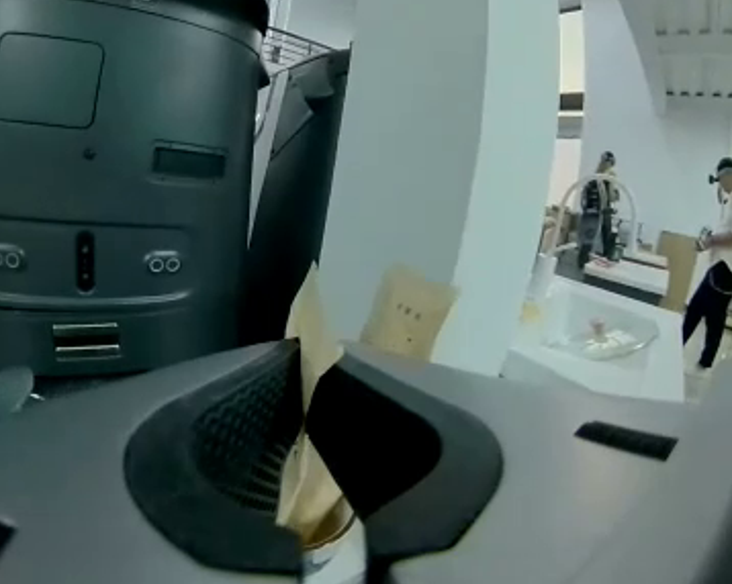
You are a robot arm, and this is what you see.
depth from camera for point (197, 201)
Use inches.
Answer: Estimated at 16.4 in.
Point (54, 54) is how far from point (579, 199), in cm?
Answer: About 582.3 cm apart.
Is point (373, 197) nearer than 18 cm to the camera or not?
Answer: no
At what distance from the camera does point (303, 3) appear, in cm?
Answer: About 436.2 cm from the camera.
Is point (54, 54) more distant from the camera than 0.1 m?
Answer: yes
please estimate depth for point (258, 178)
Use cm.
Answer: Approximately 86.4 cm.
